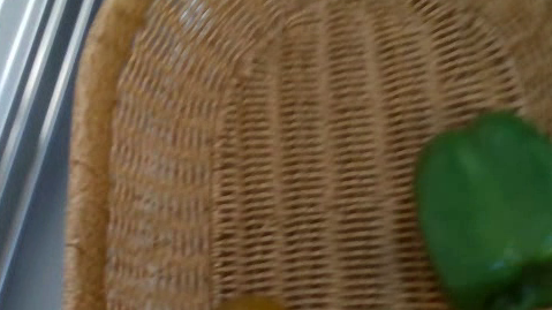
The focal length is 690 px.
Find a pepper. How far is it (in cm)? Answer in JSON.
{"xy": [511, 231], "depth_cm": 27.2}
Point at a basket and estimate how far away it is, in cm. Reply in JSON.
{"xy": [257, 108], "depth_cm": 40.4}
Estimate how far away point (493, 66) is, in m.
0.366
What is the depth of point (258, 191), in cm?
38.8
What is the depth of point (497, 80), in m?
0.363
